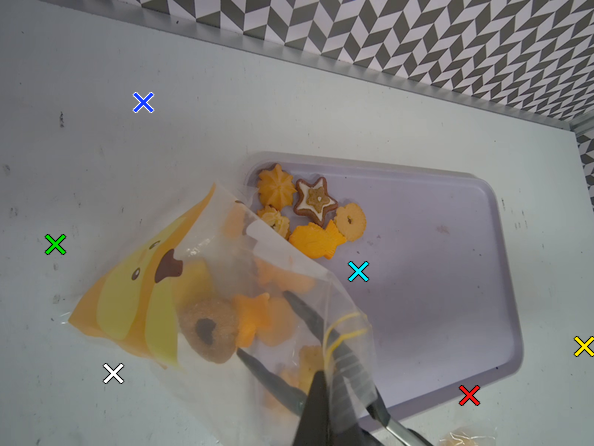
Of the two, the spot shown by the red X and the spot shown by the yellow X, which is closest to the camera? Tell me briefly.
The spot shown by the red X sits closer.
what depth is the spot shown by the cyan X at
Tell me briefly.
291 mm.
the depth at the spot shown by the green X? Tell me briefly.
213 mm.
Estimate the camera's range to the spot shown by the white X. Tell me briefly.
203 mm.
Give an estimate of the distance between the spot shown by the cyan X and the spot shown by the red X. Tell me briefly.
It comes to 224 mm.
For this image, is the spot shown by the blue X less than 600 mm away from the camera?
yes
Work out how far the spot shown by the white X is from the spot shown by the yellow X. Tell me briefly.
Looks like 717 mm.
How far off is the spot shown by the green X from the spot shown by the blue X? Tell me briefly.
It comes to 143 mm.
